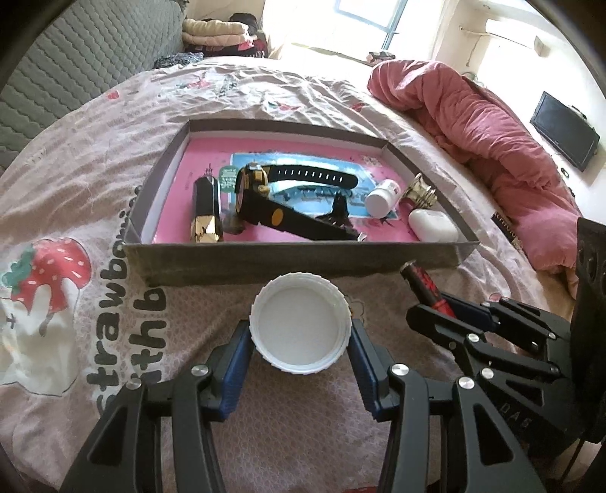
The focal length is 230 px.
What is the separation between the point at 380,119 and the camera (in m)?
0.46

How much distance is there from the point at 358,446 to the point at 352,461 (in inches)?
0.41

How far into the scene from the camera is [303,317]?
0.11m

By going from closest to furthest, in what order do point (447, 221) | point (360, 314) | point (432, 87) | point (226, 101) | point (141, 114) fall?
1. point (360, 314)
2. point (447, 221)
3. point (141, 114)
4. point (226, 101)
5. point (432, 87)

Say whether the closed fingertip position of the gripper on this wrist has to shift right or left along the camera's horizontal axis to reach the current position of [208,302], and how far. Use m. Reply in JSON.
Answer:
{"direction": "left", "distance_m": 0.058}

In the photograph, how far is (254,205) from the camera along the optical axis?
15.2 centimetres

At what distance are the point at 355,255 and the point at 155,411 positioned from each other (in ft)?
0.46

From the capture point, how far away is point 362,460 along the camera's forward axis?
0.10m

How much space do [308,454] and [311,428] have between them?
1.6 cm

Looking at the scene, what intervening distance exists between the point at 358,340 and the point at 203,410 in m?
0.07

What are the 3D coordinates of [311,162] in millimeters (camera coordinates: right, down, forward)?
(12, -125, 262)

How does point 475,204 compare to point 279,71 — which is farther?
point 279,71

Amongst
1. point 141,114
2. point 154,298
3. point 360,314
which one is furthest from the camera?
point 141,114

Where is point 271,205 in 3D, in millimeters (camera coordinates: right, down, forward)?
(-20, -40, 152)

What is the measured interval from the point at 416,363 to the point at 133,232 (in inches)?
8.37

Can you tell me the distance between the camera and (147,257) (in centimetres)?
11.2

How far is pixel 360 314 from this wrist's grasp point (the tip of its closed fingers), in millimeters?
52

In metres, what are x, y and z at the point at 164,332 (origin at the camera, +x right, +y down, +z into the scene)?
(-0.079, 0.039, 0.114)

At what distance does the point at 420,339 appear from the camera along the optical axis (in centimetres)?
15.7

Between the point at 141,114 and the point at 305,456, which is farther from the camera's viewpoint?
the point at 141,114

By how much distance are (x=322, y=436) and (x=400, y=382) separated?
0.07 meters

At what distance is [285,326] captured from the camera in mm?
108

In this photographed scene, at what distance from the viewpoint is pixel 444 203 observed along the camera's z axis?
0.769ft

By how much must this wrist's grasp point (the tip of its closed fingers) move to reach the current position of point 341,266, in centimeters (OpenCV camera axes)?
(2.8, -3.4, 2.9)

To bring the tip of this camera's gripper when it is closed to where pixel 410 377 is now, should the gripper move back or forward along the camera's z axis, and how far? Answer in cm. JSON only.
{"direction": "back", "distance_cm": 5.9}

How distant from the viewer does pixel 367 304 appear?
16.5cm

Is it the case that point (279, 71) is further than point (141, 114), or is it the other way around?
point (279, 71)
